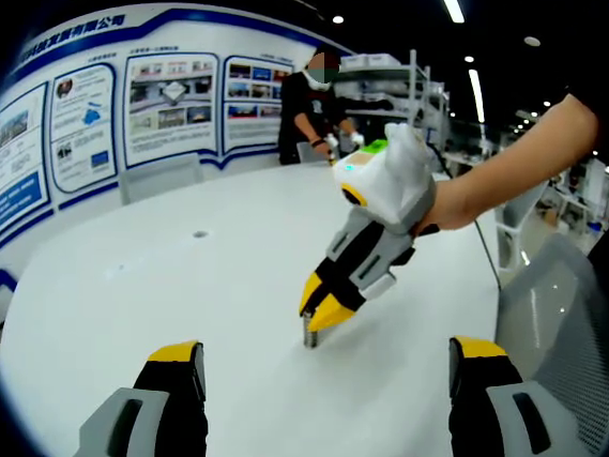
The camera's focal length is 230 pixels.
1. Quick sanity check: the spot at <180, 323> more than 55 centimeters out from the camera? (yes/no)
no
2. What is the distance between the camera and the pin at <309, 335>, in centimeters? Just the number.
23.1
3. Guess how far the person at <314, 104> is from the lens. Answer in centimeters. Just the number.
140.0
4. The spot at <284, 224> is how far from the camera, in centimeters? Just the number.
56.2
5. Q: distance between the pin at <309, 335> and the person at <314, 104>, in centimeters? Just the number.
152.3
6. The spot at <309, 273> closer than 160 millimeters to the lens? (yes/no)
no
